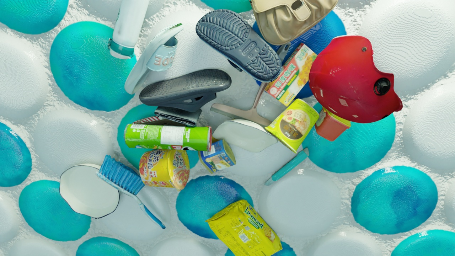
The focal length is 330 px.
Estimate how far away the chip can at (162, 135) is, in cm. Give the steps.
Edges: (124, 135), (211, 139)
Physical span parallel to the image plane: about 24.5 cm
Apparent span = sqrt((211 - 124)^2 + (139 - 135)^2) = 87 px
Distance = focal length * physical span / apparent span = 330 * 24.5 / 87 = 92.9 cm
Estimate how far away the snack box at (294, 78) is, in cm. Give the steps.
Edges: (313, 51), (275, 98)
Physical span parallel to the image plane: about 16.2 cm
Apparent span = sqrt((313 - 275)^2 + (98 - 51)^2) = 60 px
Distance = focal length * physical span / apparent span = 330 * 16.2 / 60 = 89.1 cm
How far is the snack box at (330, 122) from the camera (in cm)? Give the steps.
Edges: (319, 112), (349, 128)
Physical span parallel to the image plane: about 9.3 cm
Apparent span = sqrt((349 - 319)^2 + (128 - 112)^2) = 34 px
Distance = focal length * physical span / apparent span = 330 * 9.3 / 34 = 90.3 cm
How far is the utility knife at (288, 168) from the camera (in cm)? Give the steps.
Edges: (265, 185), (308, 150)
Physical span parallel to the image plane: about 17.2 cm
Apparent span = sqrt((308 - 265)^2 + (185 - 150)^2) = 55 px
Distance = focal length * physical span / apparent span = 330 * 17.2 / 55 = 103.2 cm
